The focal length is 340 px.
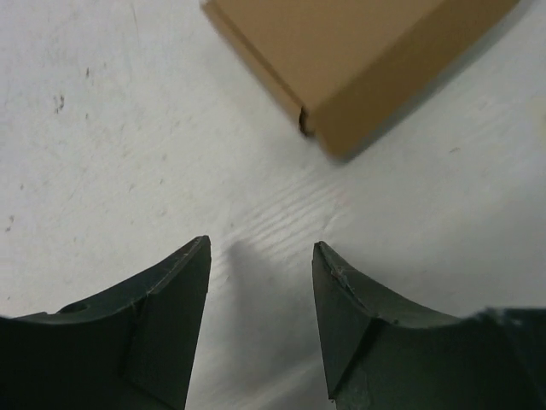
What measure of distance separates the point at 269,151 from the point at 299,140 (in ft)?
0.06

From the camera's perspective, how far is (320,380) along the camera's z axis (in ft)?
0.51

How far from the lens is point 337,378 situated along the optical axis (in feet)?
0.32

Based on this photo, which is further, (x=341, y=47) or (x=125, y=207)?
(x=125, y=207)

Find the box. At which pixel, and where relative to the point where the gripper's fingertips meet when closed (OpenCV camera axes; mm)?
(358,59), offset (43, -81, -6)

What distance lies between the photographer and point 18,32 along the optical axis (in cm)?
23.1

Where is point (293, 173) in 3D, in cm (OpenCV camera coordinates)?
(1.2, -1.8, 17.5)

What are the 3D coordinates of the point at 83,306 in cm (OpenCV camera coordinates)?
(-4.3, 2.2, 7.6)

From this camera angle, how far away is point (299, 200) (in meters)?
0.17

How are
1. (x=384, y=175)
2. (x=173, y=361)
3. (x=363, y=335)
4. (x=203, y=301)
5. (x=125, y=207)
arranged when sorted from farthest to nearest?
(x=125, y=207) > (x=384, y=175) > (x=203, y=301) > (x=173, y=361) > (x=363, y=335)

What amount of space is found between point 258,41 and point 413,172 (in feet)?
0.32

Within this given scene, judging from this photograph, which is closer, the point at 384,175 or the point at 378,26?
the point at 378,26

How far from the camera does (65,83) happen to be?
0.706 feet

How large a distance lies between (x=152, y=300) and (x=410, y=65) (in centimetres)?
14.1

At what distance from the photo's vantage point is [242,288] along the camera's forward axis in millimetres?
170

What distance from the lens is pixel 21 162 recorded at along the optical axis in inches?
8.33

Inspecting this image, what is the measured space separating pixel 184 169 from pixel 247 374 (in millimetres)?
112

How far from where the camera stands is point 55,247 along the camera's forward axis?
0.20m
